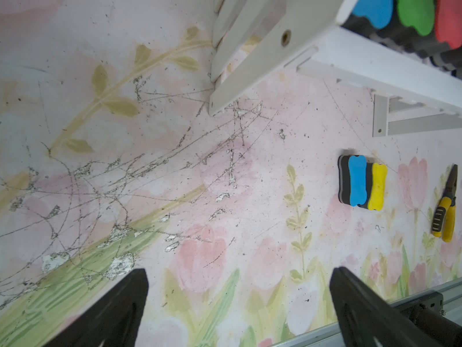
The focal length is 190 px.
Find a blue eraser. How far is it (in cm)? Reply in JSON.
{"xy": [357, 160], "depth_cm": 29.3}
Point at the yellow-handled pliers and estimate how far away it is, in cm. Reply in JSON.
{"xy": [443, 216], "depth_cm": 41.0}
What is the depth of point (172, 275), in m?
0.210
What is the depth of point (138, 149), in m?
0.194
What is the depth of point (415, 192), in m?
0.389
